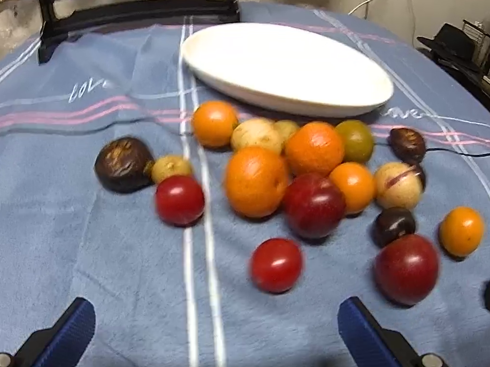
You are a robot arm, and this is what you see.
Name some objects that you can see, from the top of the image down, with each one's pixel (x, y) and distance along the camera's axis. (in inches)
1. white oval plate: [280, 68]; 13.4 in
2. pale yellow round fruit: [286, 128]; 8.9 in
3. pale yellow round fruit: [261, 132]; 8.0 in
4. green olive fruit: [358, 139]; 8.3 in
5. dark brown dried fruit: [407, 144]; 9.1 in
6. dark brown dried fruit: [125, 164]; 7.7 in
7. pale yellow round fruit: [167, 166]; 7.6 in
8. pale yellow round fruit: [397, 184]; 7.0 in
9. red cherry tomato: [179, 200]; 6.8 in
10. dark brown dried fruit: [393, 223]; 6.6 in
11. red cherry tomato: [276, 265]; 5.8 in

